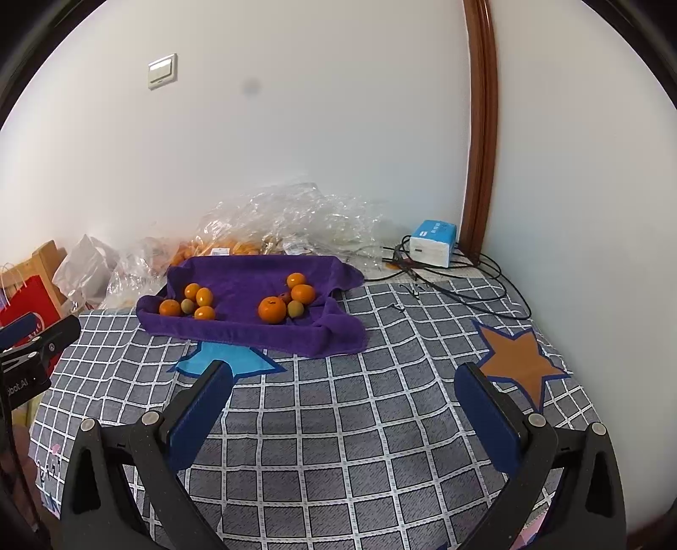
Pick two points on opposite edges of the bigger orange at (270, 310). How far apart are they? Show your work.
Physical span ~ 4.3 cm
Edge pixels: (257, 310), (286, 310)
Apparent span = 286 - 257 = 29 px
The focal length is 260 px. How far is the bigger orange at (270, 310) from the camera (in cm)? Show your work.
Distance = focal length * physical span / apparent span = 260 * 4.3 / 29 = 38.6 cm
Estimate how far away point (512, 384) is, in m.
0.275
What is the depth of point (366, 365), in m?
0.324
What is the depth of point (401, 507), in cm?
17.4
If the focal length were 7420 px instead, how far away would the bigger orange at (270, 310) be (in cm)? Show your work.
Distance = focal length * physical span / apparent span = 7420 * 4.3 / 29 = 1100.2 cm
